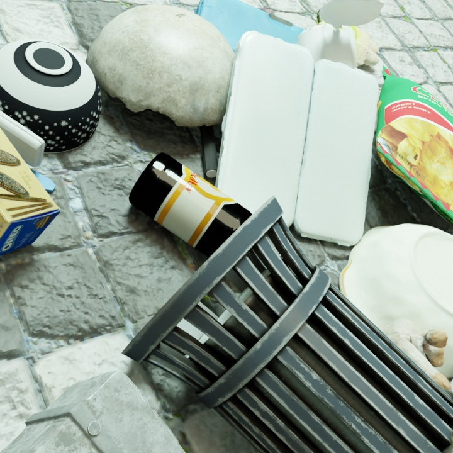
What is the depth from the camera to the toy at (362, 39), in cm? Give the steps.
Opposite edges: (319, 10), (372, 66)
Actual size parallel to the image plane ≈ 11.6 cm
Size in the image = sqrt((372 - 319)^2 + (66 - 10)^2) = 77 px
Focal length ≈ 580 px
Distance from the camera = focal length * actual size / size in the image = 580 * 11.6 / 77 = 87.4 cm
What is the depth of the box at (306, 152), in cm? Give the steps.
Opposite edges: (337, 62), (305, 237)
Actual size parallel to the image plane ≈ 19.4 cm
Size in the image = sqrt((337 - 305)^2 + (237 - 62)^2) = 178 px
Distance from the camera = focal length * actual size / size in the image = 580 * 19.4 / 178 = 63.2 cm
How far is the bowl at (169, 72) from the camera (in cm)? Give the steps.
Opposite edges: (87, 63), (232, 63)
Actual size parallel to the image plane ≈ 16.0 cm
Size in the image = 232 - 87 = 145 px
Distance from the camera = focal length * actual size / size in the image = 580 * 16.0 / 145 = 64.0 cm
